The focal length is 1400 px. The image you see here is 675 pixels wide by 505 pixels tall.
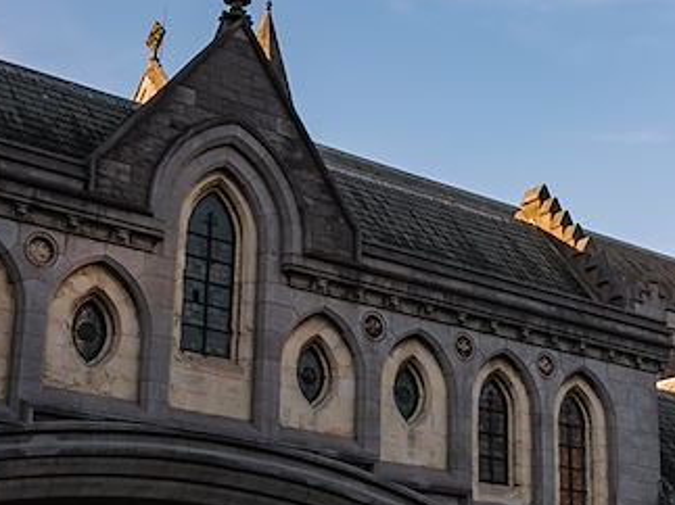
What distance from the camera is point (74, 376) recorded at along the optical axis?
13670 millimetres

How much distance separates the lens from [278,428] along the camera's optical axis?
14717mm

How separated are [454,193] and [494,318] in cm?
2618

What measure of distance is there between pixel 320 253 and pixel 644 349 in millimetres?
5441

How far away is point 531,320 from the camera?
17177 mm

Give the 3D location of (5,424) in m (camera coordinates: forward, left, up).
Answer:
(12.93, 2.94, -1.55)

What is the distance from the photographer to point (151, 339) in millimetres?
14113

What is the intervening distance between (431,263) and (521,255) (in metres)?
3.69

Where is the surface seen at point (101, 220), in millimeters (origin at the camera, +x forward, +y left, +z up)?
(14071, 2277, 309)

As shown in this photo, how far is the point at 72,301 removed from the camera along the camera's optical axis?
13.9 meters

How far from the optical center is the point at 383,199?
1851cm

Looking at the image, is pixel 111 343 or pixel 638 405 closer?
pixel 111 343

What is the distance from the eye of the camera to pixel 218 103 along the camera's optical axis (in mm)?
15180

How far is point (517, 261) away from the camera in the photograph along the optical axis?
19.5 m

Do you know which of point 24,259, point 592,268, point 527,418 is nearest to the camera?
point 24,259

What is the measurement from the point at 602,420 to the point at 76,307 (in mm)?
7282

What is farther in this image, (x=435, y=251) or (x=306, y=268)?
(x=435, y=251)

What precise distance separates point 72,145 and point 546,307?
6044 mm

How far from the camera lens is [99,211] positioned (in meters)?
14.1

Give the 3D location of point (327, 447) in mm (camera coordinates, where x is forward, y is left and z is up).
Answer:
(14987, 108, -2080)

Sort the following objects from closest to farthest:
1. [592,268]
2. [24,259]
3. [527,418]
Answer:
[24,259], [527,418], [592,268]

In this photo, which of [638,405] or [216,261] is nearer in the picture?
[216,261]

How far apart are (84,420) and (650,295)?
95.9 feet
